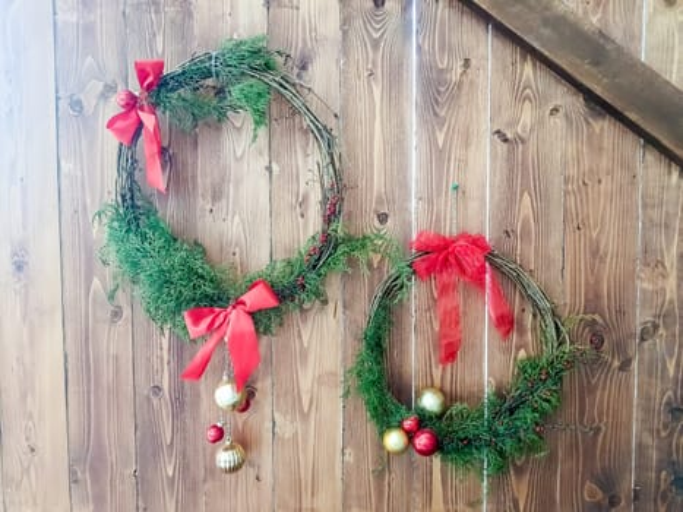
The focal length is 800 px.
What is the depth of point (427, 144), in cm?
108.3
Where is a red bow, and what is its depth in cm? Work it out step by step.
Location: (142, 116)
Endpoints: (138, 60), (149, 185)
Apparent span = sqrt((149 - 138)^2 + (185 - 60)^2) = 125 px
True span: about 16.3 cm
Distance from the camera = focal length * true span / apparent span = 800 * 16.3 / 125 = 104.3 cm
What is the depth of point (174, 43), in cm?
109.1
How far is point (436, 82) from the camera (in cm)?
107.7
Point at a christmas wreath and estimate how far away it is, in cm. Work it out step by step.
Location: (185, 262)
Endpoints: (202, 54), (237, 467)
Apparent span = sqrt((237 - 202)^2 + (467 - 54)^2) = 414 px
True span: about 55.2 cm
Distance from the camera = focal length * true span / apparent span = 800 * 55.2 / 414 = 106.7 cm
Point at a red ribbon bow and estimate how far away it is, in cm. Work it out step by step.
Location: (446, 283)
Endpoints: (442, 234), (455, 359)
Apparent span = sqrt((455 - 442)^2 + (359 - 234)^2) = 126 px
True span: about 16.6 cm
Distance from the camera = focal length * true span / apparent span = 800 * 16.6 / 126 = 105.4 cm
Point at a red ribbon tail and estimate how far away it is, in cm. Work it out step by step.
Location: (448, 318)
Endpoints: (446, 272), (449, 363)
Apparent span = sqrt((449 - 446)^2 + (363 - 272)^2) = 91 px
True span: about 12.1 cm
Distance from the camera = focal length * true span / apparent span = 800 * 12.1 / 91 = 106.4 cm
